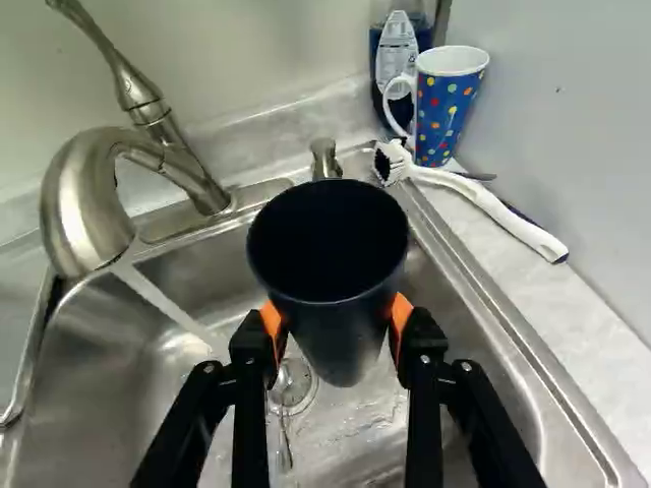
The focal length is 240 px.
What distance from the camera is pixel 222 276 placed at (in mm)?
440

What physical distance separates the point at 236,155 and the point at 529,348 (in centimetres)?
49.7

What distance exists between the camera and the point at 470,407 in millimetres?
106

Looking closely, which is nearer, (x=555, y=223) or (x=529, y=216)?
(x=555, y=223)

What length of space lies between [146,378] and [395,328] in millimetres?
507

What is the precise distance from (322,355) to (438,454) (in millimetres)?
81

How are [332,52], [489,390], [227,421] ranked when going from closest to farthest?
1. [489,390]
2. [332,52]
3. [227,421]

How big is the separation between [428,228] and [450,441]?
0.31 m

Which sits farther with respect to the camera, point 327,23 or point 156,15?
point 327,23

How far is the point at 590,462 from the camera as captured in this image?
0.19 meters

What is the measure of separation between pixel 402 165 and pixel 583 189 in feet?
0.68

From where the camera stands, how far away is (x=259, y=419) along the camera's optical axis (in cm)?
9.7

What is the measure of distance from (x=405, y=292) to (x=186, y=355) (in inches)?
17.33

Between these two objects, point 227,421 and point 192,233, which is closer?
point 192,233

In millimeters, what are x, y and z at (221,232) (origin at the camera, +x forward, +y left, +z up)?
(387, 183, 36)

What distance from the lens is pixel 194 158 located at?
1.054 feet

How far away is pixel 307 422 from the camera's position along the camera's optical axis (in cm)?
41.3

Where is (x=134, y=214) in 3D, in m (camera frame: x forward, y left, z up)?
(0.425, 0.356, 0.072)

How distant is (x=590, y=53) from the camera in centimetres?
20.4

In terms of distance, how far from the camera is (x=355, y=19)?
14.01 inches

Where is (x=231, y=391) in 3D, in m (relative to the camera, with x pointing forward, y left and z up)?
(0.113, 0.049, -0.065)

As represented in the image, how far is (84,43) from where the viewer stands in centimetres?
27.8

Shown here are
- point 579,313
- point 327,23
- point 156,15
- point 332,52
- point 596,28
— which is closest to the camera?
point 596,28
